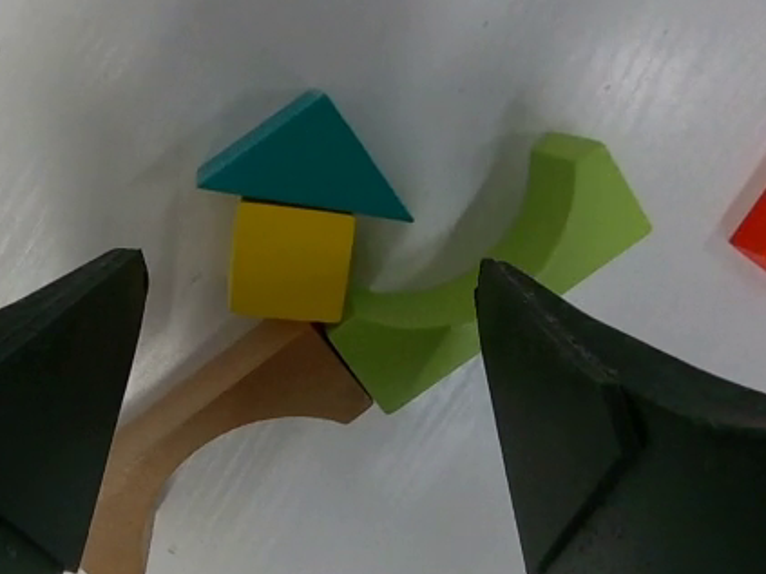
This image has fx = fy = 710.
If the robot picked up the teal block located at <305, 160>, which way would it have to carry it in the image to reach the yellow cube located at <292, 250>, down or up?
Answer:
down
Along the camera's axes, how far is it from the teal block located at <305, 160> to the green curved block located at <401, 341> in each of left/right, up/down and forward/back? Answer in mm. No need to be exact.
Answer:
right by 21 mm / down by 40 mm / forward by 11 mm
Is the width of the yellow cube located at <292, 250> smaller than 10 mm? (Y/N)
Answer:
N
